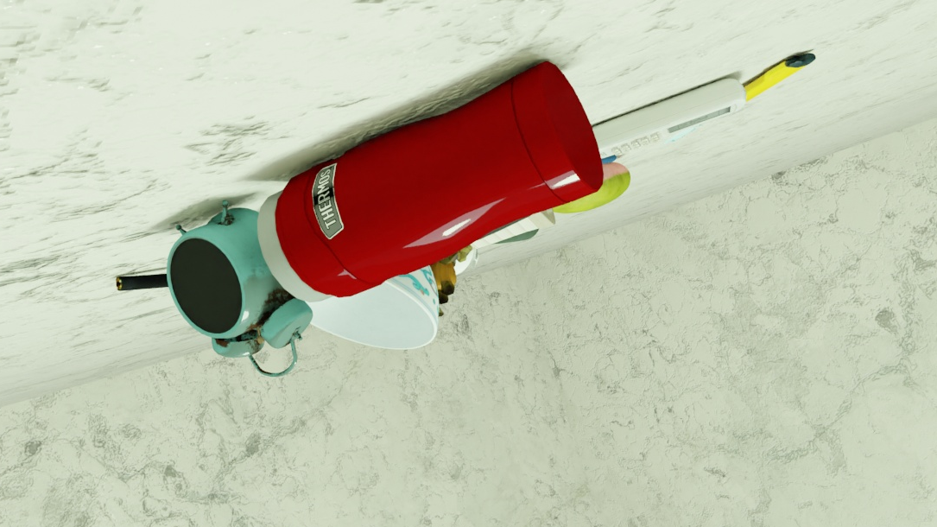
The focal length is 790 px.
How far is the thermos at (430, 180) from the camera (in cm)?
48.1
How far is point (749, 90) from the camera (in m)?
0.727
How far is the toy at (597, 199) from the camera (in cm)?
91.5
